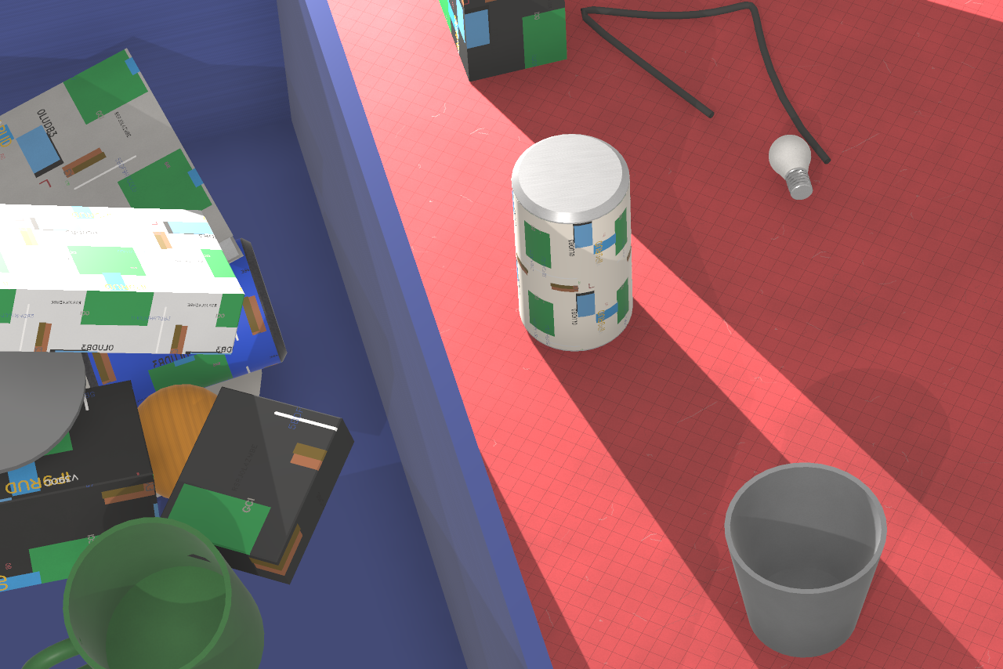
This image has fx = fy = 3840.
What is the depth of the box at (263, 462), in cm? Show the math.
Real size ~ 8.8 cm
Endpoints: (222, 556), (290, 405)
Size in pixels = sqrt((290 - 222)**2 + (556 - 405)**2) = 166 px
Depth = focal length * real size / size in pixels = 3840 * 8.8 / 166 = 203.6 cm
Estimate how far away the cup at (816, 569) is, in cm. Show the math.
Real size ~ 10.3 cm
Endpoints: (787, 464), (838, 646)
Size in pixels = sqrt((838 - 787)**2 + (646 - 464)**2) = 189 px
Depth = focal length * real size / size in pixels = 3840 * 10.3 / 189 = 209.3 cm
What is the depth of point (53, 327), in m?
1.989
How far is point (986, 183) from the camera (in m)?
2.287
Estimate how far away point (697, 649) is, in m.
2.087
